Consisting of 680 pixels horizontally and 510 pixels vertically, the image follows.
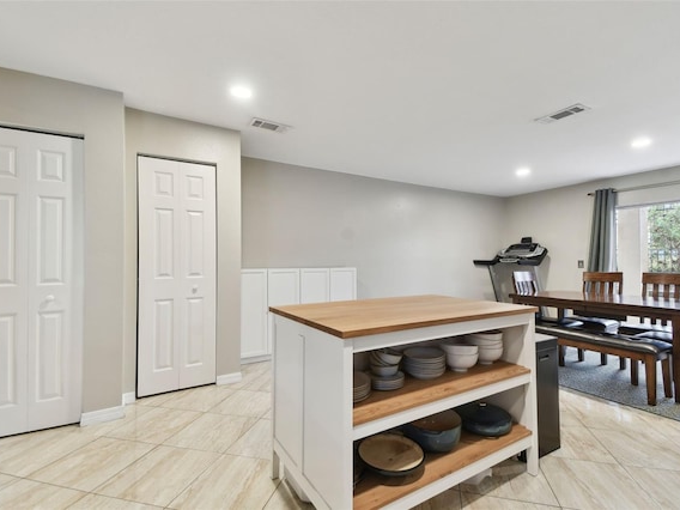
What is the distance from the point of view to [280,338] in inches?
63.8

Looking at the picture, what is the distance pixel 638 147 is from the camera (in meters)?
3.52

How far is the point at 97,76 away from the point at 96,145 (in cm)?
46

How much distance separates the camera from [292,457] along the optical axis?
150cm

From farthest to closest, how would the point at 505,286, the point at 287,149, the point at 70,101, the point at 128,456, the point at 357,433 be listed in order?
1. the point at 505,286
2. the point at 287,149
3. the point at 70,101
4. the point at 128,456
5. the point at 357,433

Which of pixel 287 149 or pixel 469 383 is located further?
pixel 287 149

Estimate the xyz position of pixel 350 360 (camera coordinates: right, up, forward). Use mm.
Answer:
(38, -376, 1147)

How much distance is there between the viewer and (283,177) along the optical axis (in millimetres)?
4203

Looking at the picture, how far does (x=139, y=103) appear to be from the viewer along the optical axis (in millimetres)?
2605

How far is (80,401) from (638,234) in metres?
6.85

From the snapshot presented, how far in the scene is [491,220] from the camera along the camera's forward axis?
627 centimetres

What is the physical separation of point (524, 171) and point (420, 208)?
5.25ft

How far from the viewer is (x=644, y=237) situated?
4657 millimetres

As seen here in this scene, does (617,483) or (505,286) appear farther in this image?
(505,286)

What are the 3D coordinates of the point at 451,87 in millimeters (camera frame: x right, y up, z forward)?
(822, 1221, 2349)

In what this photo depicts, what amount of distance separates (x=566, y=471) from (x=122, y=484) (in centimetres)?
237

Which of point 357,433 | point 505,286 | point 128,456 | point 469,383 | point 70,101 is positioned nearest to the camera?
point 357,433

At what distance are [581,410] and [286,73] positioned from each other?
3300 millimetres

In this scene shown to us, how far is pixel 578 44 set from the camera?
1832mm

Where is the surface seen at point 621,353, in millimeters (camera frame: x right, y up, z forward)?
(2339, -818, 2633)

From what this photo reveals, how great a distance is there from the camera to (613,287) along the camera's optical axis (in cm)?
375

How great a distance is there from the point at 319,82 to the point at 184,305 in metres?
2.15
